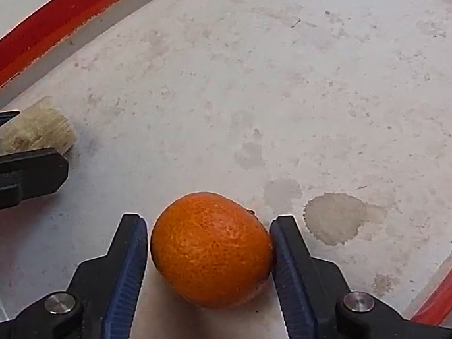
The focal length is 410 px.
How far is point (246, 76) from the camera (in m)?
0.18
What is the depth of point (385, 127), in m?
0.15
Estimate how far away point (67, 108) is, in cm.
18.7
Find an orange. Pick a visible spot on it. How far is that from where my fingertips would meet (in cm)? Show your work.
Where the fingertips would meet: pixel (208, 233), depth ≈ 12.9 cm
Orange: pixel (211, 246), depth ≈ 10.5 cm
Ahead = object depth − fingertip depth = 10.5 − 12.9 = -2.4 cm
Right of the fingertips ≈ 0.1 cm
Down from the fingertips ≈ -0.3 cm
Total distance = √(ahead² + right² + down²) = √((-2.4)² + 0.1² + (-0.3)²) = 2.4 cm
